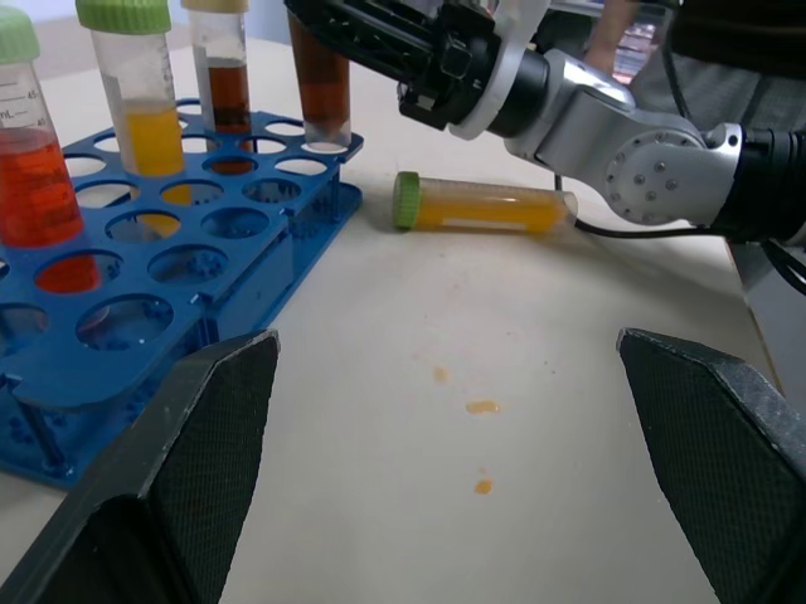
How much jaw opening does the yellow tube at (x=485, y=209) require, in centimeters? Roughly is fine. I'd say 3 centimeters.
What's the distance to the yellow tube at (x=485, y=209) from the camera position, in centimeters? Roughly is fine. I'd estimate 32 centimeters.
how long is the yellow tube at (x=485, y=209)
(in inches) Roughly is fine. Around 5 inches long.
